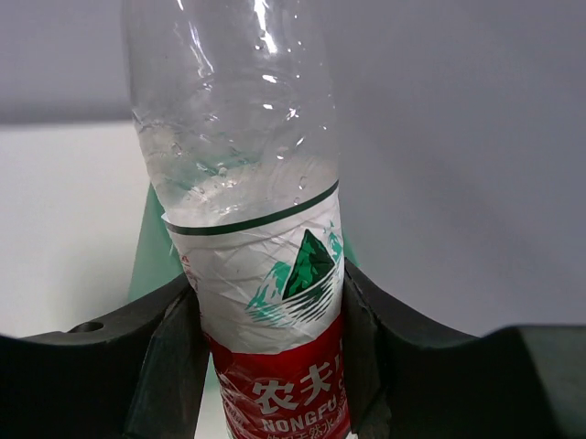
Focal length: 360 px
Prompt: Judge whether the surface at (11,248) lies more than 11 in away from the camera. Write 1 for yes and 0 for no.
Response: 1

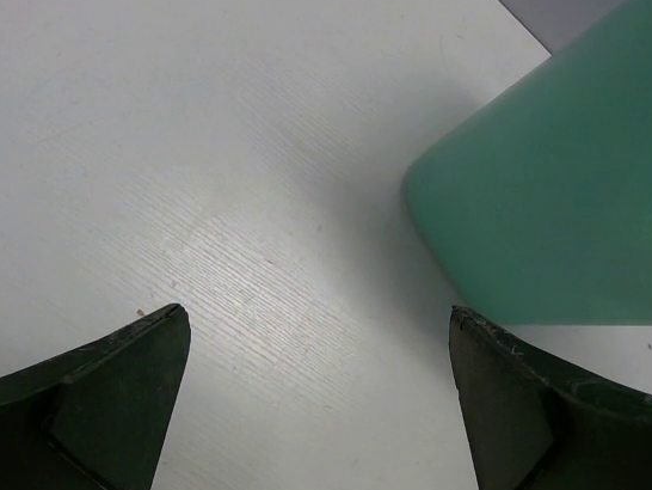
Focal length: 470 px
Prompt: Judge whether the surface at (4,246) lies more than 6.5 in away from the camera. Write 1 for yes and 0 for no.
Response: 1

